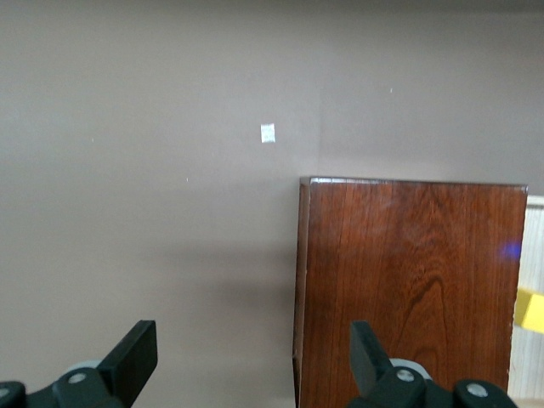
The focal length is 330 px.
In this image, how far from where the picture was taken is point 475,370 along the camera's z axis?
0.398 meters

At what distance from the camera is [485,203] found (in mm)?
382

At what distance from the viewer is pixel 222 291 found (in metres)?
0.607

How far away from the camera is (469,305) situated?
15.41 inches

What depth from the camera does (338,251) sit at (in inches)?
15.20

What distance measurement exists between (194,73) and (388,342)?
51.9 centimetres

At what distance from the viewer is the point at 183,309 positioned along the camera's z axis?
0.610 meters

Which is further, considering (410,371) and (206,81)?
(206,81)

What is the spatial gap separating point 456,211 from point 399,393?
339mm

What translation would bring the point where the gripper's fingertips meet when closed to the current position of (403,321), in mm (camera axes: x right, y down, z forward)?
(165, 75, 229)

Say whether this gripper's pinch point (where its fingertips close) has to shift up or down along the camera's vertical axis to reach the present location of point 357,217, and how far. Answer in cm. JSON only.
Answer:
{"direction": "up", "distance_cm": 5.1}

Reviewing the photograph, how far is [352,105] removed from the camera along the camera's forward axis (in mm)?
581

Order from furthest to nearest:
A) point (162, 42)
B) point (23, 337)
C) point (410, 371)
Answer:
point (23, 337) > point (162, 42) > point (410, 371)

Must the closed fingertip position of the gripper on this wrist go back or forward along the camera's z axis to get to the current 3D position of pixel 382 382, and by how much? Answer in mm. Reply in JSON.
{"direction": "back", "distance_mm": 60}

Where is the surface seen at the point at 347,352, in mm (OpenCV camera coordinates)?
(88, 175, 397)

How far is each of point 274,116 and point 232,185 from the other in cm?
14.4

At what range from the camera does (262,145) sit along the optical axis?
587mm

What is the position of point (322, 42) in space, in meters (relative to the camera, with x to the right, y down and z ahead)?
(0.084, -0.289, 0.572)

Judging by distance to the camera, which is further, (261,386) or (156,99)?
(261,386)

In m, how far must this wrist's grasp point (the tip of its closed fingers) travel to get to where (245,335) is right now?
0.484

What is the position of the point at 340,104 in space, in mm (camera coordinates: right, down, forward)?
(116, -183, 581)

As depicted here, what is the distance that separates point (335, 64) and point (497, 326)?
46.5 cm

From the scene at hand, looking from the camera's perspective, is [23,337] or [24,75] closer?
[24,75]

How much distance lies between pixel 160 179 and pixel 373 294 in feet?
1.347

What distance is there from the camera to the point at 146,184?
23.32 inches

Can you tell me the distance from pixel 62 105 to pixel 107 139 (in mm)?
99

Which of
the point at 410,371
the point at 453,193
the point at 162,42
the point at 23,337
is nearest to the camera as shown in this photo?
the point at 410,371
